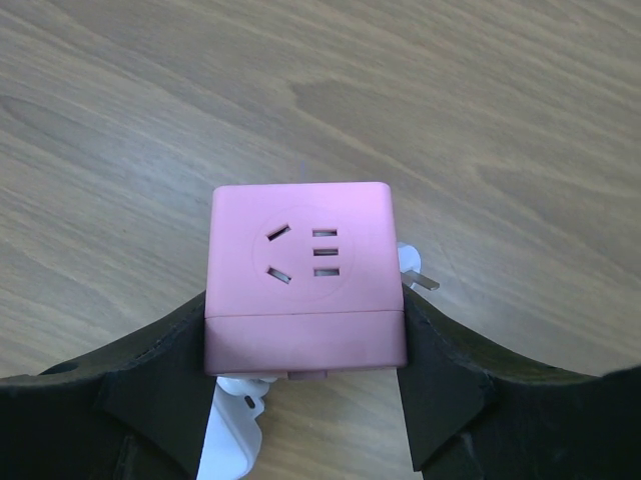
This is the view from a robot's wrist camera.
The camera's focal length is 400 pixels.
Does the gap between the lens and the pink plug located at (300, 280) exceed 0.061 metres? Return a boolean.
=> True
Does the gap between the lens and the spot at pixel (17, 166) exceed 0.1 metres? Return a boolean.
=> True
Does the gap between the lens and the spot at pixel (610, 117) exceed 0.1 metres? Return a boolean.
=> True
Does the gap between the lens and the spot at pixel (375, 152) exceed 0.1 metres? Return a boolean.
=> True
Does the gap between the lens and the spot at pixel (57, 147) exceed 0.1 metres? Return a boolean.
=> True
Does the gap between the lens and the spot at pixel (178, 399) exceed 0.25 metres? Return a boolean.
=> False
